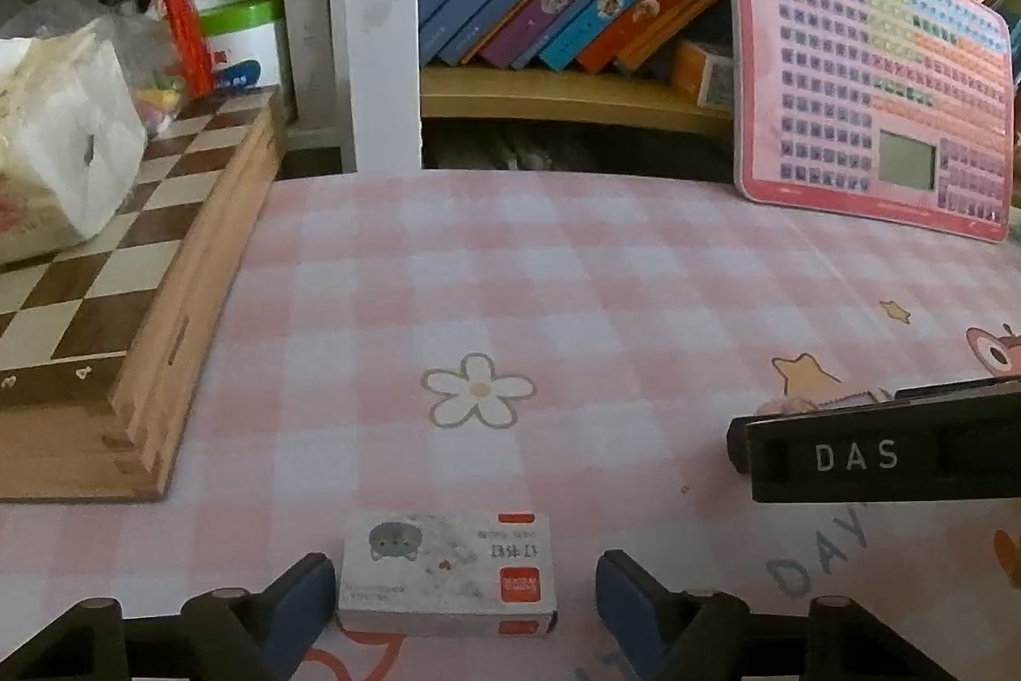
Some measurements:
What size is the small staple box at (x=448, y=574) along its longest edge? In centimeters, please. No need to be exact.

6 centimeters

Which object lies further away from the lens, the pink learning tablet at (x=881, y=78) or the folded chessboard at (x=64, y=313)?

the pink learning tablet

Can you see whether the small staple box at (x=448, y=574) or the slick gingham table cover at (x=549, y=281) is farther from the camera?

the slick gingham table cover

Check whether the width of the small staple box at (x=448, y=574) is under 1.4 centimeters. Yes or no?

no

